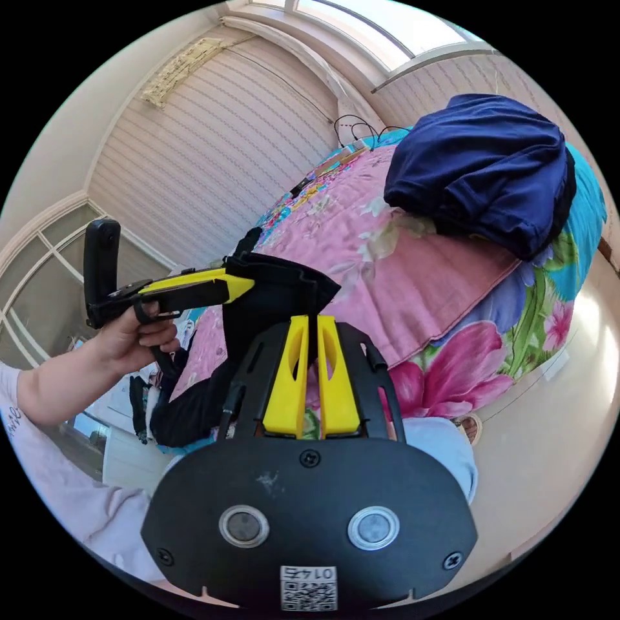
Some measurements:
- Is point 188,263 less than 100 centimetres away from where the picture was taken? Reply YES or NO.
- NO
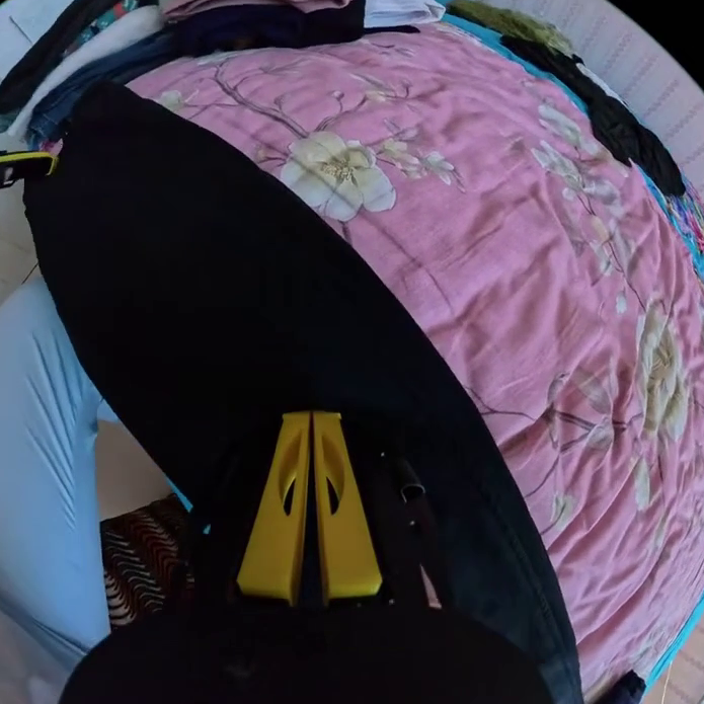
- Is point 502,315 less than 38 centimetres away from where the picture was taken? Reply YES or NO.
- YES
